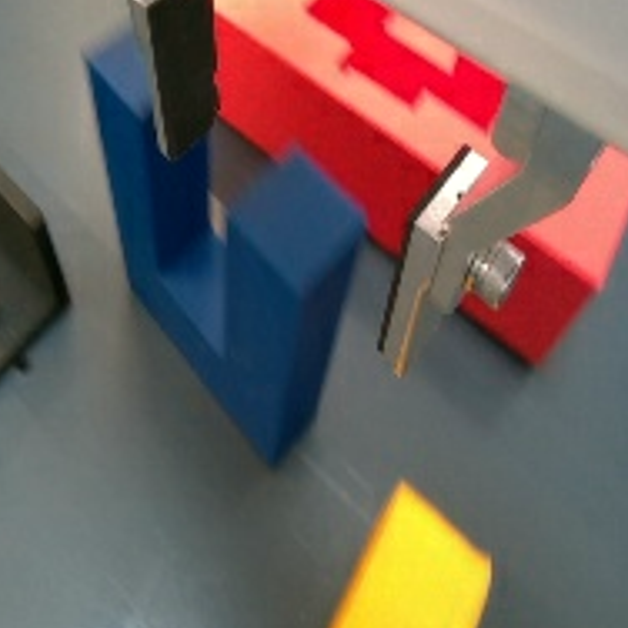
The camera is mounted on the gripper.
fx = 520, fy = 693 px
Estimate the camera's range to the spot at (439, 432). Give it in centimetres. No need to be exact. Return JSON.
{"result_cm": 24}
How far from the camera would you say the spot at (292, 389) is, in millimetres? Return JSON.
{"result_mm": 180}
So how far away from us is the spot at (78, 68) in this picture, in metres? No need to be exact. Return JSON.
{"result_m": 0.31}
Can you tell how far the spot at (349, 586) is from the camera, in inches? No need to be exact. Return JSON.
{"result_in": 8}
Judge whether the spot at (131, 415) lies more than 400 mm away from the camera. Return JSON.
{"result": false}
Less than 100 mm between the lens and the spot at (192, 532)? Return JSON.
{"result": false}
